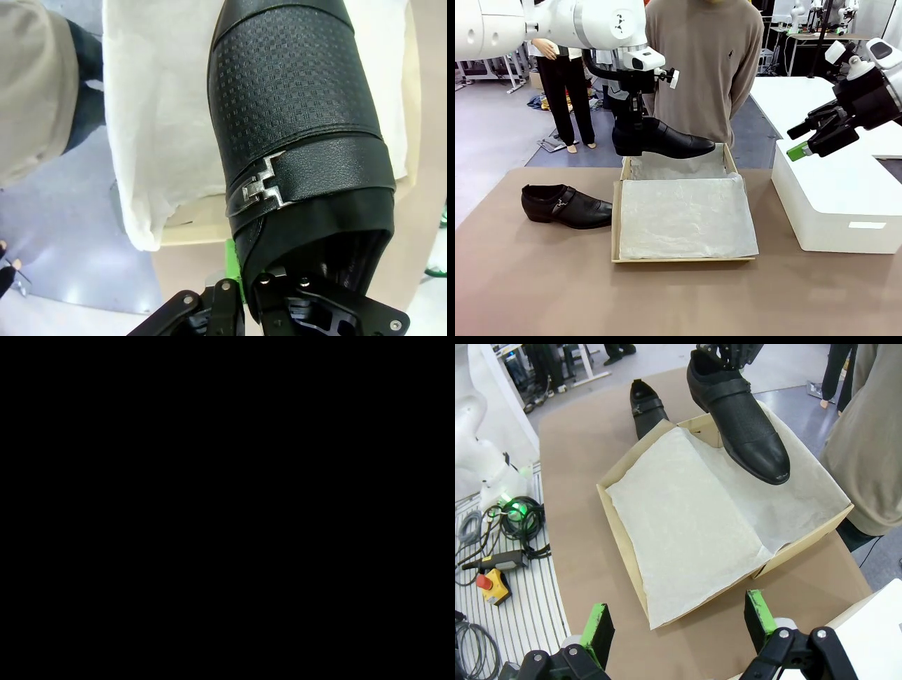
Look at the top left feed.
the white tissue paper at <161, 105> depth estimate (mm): 337
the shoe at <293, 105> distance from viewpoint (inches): 4
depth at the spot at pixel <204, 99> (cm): 34
